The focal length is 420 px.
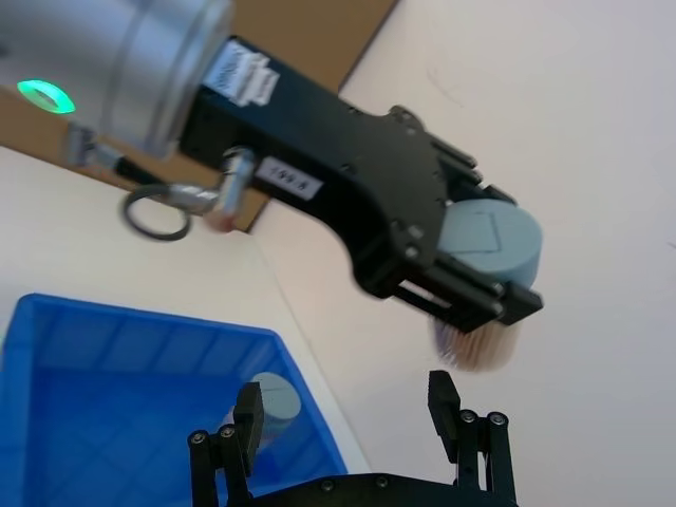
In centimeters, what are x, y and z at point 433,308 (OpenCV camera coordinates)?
(3.7, 2.1, 15.8)

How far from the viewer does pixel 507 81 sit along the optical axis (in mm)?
492

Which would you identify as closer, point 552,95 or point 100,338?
point 100,338

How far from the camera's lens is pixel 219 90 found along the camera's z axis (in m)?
0.12

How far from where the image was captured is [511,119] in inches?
18.69

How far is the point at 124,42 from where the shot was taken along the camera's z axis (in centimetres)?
11.2

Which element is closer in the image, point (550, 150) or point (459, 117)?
point (550, 150)

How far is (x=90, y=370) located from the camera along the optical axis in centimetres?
36.6

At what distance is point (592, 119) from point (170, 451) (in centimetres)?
50.1

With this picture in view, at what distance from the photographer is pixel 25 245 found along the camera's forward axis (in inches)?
18.03

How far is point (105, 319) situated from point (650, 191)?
47.7 centimetres

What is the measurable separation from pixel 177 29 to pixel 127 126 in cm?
3.2

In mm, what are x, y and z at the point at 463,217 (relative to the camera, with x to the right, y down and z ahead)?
(58, -17, 189)

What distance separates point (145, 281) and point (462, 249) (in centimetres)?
45.6

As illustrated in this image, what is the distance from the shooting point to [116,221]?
0.59 metres

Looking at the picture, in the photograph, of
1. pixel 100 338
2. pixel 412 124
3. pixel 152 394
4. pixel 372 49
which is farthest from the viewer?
pixel 372 49

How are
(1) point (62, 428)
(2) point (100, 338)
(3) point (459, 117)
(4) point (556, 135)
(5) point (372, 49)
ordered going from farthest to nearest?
(5) point (372, 49), (3) point (459, 117), (4) point (556, 135), (2) point (100, 338), (1) point (62, 428)

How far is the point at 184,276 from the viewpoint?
1.899 feet

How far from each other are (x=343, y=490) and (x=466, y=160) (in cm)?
15.1

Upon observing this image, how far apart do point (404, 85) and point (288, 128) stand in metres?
0.55

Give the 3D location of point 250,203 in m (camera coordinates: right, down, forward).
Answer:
(-0.160, -0.096, 0.787)

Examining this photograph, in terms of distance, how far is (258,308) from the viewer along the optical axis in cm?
62.2

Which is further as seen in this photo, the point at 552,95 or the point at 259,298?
the point at 259,298
